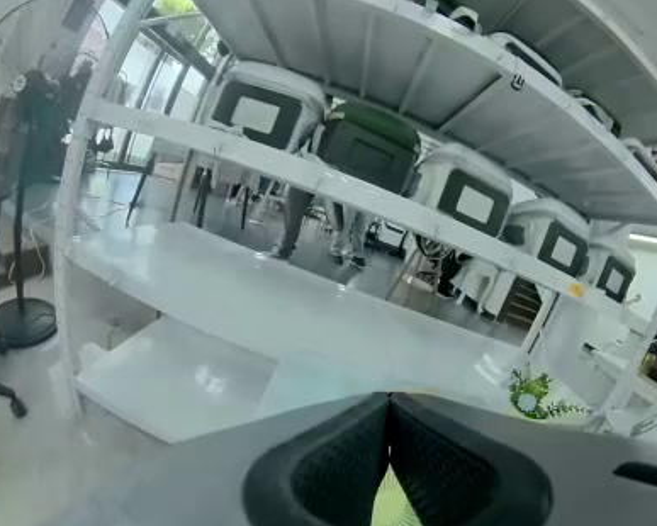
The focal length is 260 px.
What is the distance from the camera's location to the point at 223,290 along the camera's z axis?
2.343ft

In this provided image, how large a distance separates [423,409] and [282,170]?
0.486 metres

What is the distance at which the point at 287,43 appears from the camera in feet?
2.439

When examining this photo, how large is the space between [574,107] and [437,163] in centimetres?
39.9

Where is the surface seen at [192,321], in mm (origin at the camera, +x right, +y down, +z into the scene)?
(-306, 127, 551)

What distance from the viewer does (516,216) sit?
0.704m

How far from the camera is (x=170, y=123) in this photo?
19.29 inches

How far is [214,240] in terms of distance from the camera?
1.126m

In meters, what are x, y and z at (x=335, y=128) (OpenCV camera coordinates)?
(0.008, -0.360, 0.642)

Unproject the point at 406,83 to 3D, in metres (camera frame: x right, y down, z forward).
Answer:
(0.239, -0.615, 0.736)

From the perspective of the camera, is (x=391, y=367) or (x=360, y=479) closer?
(x=360, y=479)

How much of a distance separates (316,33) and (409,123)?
0.546m

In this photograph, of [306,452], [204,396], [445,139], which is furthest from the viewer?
[445,139]

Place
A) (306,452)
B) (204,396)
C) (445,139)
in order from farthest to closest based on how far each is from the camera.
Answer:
(445,139), (204,396), (306,452)

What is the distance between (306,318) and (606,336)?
209.69 inches

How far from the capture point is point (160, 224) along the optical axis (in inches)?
41.08

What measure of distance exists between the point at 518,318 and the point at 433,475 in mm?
4139

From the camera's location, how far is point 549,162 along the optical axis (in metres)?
0.695

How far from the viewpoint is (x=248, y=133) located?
2.120 feet

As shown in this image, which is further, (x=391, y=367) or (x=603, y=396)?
(x=603, y=396)

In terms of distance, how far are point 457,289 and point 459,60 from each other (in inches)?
141.86

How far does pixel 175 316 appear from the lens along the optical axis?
1.841 feet

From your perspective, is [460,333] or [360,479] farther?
[460,333]
